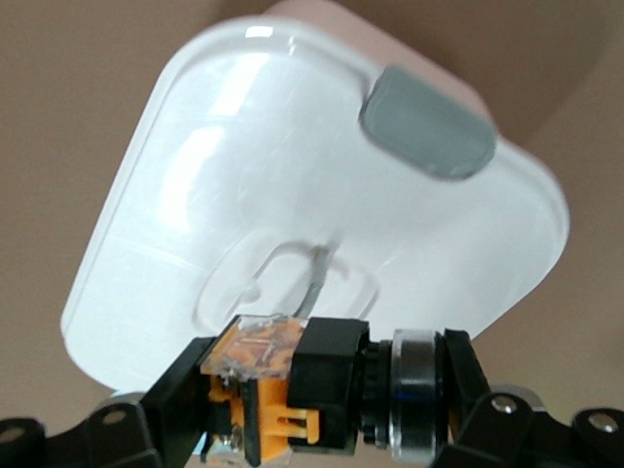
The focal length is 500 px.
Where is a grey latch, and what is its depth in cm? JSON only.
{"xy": [427, 123], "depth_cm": 23.5}
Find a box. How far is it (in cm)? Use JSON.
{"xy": [308, 208], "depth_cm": 27.2}
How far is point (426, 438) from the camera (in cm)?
12.3
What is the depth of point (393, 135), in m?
0.240
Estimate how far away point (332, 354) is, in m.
0.128
